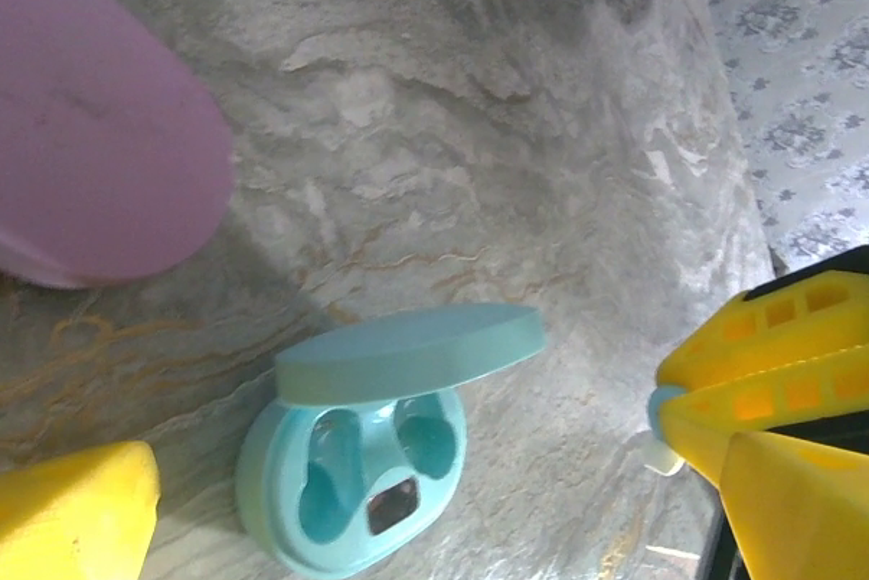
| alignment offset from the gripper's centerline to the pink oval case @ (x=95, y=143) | 4.9 cm to the left, then 5.2 cm up |
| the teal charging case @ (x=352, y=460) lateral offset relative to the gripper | 1.7 cm to the left |
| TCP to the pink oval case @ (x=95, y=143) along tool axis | 0.9 cm |
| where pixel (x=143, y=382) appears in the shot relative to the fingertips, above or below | above |
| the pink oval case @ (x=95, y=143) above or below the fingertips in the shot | above |
